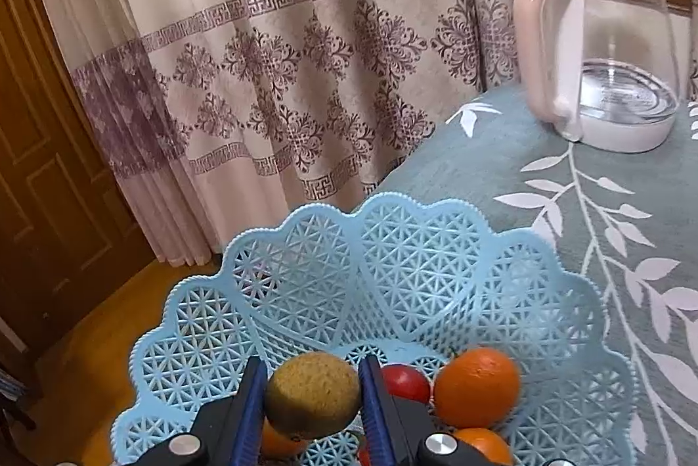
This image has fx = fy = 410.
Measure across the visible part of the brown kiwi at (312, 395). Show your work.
Real size ≈ 2.5 cm
Edges: (312, 351), (312, 440)
Size in pixels = 440 - 351 = 89 px
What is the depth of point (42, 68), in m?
1.188
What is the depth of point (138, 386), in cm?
16.8
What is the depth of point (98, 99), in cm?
116.2
